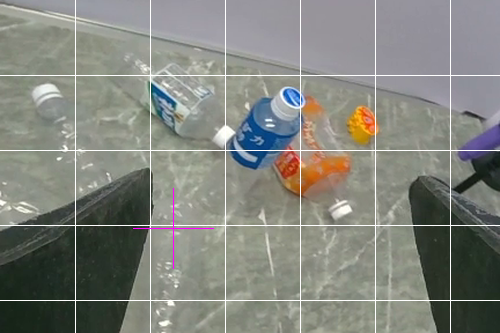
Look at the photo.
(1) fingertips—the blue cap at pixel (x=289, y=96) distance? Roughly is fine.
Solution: 333 millimeters
